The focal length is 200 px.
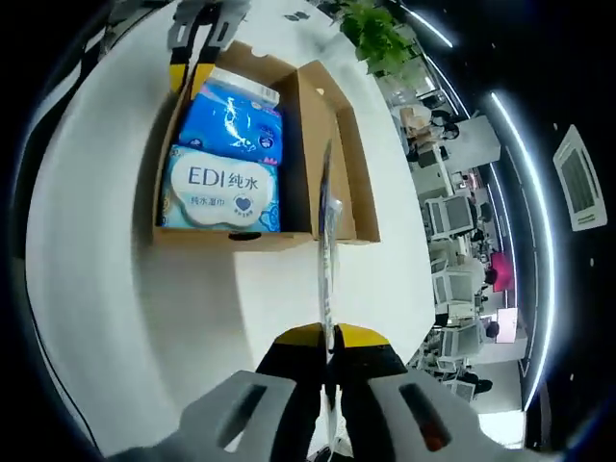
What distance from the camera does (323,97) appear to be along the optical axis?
1.126 ft

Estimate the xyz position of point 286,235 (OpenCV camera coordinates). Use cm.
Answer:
(-3.2, 0.1, 18.4)

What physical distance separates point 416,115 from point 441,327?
9.176 ft

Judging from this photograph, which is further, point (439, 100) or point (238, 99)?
point (439, 100)

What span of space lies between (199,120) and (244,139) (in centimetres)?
6.1

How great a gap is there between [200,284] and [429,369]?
9.309 feet

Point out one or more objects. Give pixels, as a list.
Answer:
- thin plastic sheet (327, 242)

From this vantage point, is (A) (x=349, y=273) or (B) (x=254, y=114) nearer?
(B) (x=254, y=114)

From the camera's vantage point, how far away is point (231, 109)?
0.197 meters

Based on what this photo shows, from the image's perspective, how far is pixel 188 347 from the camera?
6.43 inches

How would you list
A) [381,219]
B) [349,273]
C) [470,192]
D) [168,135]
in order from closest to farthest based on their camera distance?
[168,135] → [349,273] → [381,219] → [470,192]

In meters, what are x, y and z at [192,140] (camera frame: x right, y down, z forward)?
(-0.135, -0.099, 0.165)

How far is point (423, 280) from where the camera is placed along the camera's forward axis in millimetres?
725

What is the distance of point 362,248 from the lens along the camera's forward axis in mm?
442

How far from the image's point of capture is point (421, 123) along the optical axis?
2057 mm

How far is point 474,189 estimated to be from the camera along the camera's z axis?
3561mm

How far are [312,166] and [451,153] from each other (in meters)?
4.997

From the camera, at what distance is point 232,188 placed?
7.21 inches
